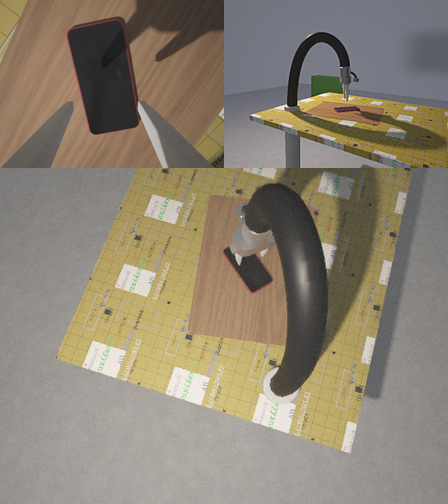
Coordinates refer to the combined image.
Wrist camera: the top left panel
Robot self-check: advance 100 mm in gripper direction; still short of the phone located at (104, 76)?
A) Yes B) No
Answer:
B
